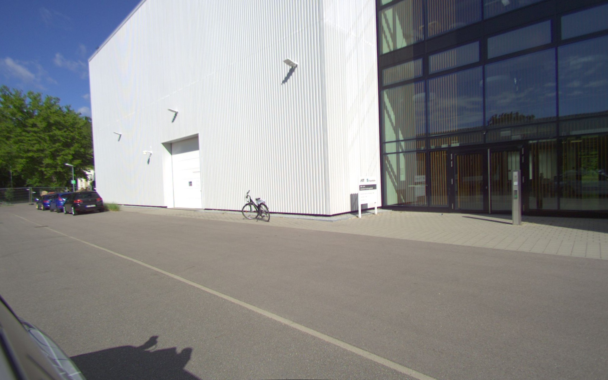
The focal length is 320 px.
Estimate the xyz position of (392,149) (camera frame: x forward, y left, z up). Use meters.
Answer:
(15.22, -4.47, 1.86)

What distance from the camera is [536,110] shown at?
1052cm

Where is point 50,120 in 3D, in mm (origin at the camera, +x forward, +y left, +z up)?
(43847, 34594, 9200)

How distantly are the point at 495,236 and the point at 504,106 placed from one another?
5.95 metres

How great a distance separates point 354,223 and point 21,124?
5207 centimetres

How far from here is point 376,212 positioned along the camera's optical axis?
12610mm

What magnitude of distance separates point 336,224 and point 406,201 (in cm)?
729

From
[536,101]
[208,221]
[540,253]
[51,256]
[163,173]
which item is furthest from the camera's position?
[163,173]

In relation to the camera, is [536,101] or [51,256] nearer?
[51,256]

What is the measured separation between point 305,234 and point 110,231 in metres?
7.94

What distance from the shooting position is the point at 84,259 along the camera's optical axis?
7126mm

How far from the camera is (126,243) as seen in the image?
30.1 ft

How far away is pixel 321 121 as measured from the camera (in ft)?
38.8

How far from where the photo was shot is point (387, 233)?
8.24m

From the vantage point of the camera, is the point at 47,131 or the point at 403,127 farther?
the point at 47,131

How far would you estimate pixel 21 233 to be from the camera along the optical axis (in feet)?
41.4

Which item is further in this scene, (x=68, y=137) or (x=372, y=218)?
(x=68, y=137)

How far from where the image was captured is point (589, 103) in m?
9.55

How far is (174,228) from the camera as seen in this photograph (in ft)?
38.5

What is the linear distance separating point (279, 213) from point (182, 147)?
413 inches

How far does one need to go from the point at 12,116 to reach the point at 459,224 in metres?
52.6

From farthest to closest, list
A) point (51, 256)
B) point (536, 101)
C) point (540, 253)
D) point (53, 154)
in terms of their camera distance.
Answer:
1. point (53, 154)
2. point (536, 101)
3. point (51, 256)
4. point (540, 253)

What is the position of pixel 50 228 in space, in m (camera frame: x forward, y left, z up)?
(14.62, 11.52, -1.79)
